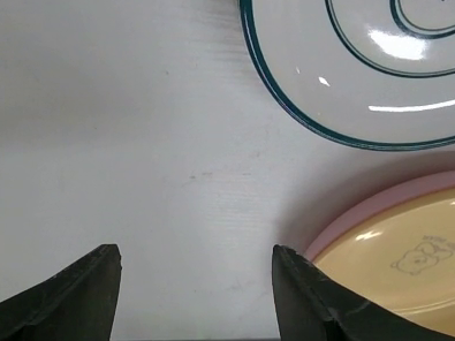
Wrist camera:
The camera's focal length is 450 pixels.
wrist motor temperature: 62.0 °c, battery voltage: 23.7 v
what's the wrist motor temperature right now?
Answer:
62.0 °c
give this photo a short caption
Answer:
gripper above dishes on a white table
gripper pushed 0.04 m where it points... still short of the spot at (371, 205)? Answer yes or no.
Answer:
Yes.
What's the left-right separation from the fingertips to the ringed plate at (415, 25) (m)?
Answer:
right: 0.096
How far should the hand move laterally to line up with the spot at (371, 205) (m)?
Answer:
right: 0.103
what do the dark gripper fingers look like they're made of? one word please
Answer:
plastic
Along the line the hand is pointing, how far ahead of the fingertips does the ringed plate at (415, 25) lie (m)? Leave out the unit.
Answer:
0.103
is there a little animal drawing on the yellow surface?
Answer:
yes, a faint one
